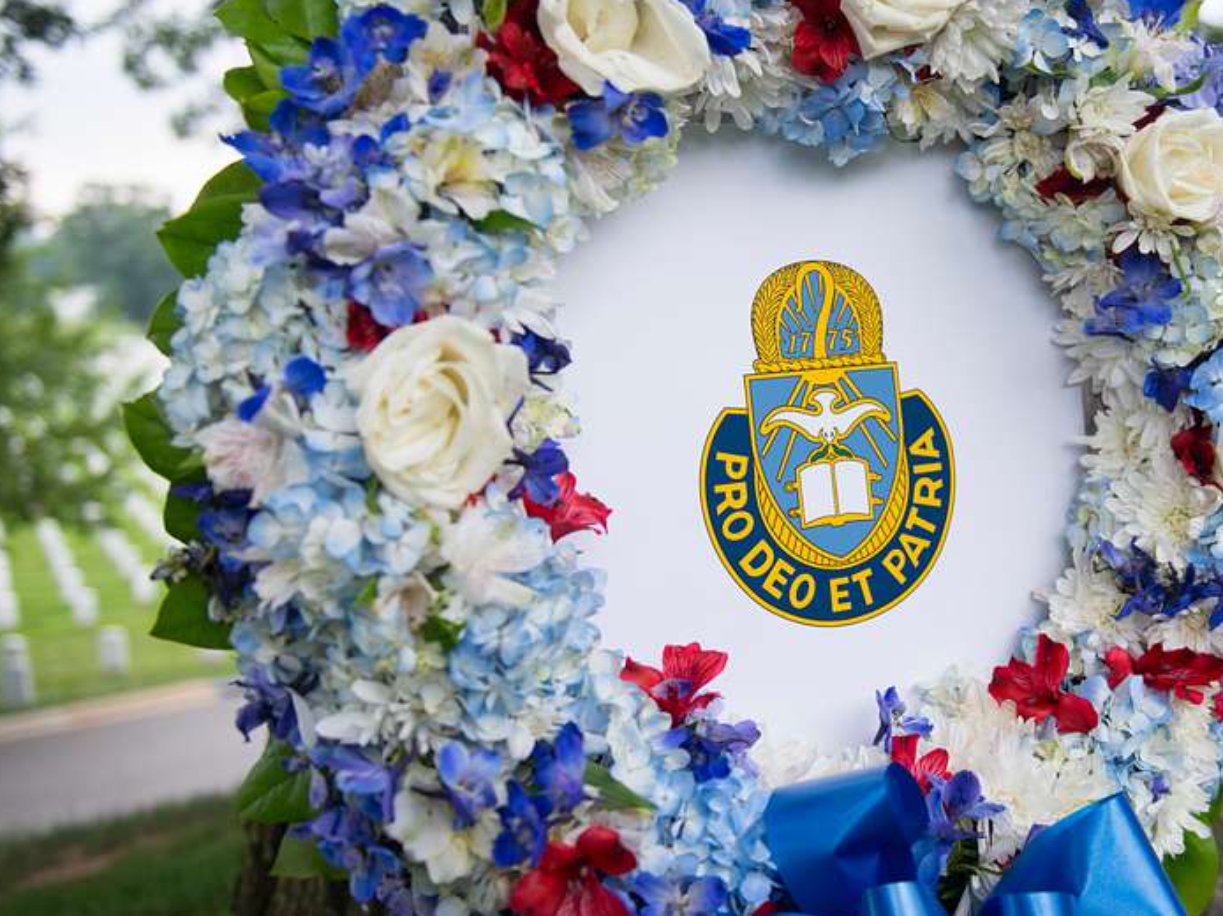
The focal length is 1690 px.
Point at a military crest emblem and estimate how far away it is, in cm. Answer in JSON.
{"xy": [825, 458], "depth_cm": 82.9}
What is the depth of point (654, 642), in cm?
79.8
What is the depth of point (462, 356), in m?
0.710
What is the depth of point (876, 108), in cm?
83.1
